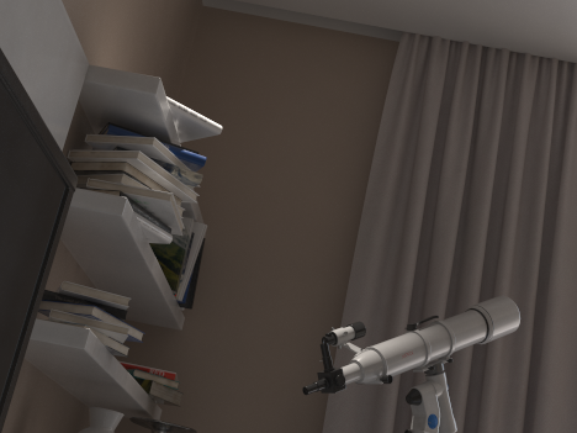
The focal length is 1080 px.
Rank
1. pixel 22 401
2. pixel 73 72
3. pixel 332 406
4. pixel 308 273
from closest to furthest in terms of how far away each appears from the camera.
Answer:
pixel 73 72
pixel 22 401
pixel 332 406
pixel 308 273

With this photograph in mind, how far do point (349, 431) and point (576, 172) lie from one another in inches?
49.5

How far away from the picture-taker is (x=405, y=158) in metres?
4.03

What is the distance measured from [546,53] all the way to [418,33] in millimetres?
501

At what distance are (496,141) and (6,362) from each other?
2.29 meters

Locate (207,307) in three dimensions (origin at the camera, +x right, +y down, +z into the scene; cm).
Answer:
(-29, 32, 395)

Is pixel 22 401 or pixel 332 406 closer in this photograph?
pixel 22 401

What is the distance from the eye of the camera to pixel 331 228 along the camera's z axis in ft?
13.2

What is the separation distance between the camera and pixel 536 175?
3954 millimetres

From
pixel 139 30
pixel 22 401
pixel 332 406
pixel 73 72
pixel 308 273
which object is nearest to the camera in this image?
pixel 73 72

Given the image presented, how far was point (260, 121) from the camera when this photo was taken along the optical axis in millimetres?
4163

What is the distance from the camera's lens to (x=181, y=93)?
4.20 meters

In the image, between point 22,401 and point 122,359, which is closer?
point 22,401

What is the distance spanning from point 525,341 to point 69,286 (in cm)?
170

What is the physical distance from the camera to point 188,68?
4.24 m

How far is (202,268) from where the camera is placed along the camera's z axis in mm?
3992

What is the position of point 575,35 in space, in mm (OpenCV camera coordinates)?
(1060, -668, 3913)

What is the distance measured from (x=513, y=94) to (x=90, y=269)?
1.78 m

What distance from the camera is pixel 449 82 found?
13.6 ft

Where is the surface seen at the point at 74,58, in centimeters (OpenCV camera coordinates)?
(-52, -38, 264)

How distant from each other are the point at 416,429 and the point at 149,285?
90cm

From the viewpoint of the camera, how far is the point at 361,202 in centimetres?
406
